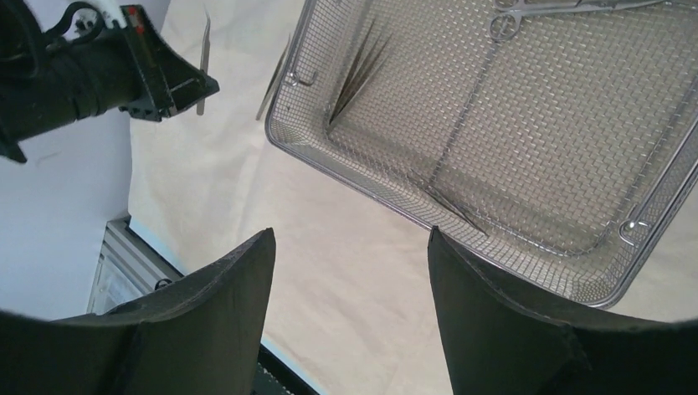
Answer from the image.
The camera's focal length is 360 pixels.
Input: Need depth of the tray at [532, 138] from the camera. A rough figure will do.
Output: 0.32 metres.
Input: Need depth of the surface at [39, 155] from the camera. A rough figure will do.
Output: 0.58 metres.
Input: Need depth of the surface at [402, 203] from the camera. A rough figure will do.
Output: 0.33 metres.
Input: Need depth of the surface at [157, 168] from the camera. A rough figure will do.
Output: 0.60 metres.
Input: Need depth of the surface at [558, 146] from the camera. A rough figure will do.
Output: 0.30 metres.
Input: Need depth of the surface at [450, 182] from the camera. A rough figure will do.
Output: 0.35 metres.
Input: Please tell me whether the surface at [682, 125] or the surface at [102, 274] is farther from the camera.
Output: The surface at [102, 274].
